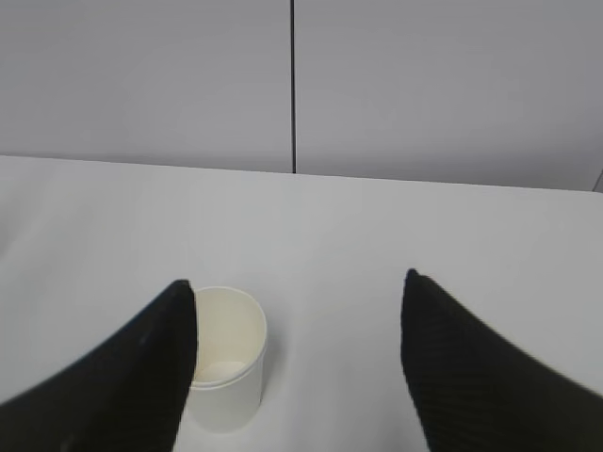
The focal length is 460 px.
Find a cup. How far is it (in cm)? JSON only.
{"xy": [224, 395], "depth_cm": 29.0}
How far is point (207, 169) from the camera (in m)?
0.581
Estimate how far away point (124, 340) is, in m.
0.088
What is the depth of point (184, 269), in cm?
45.8
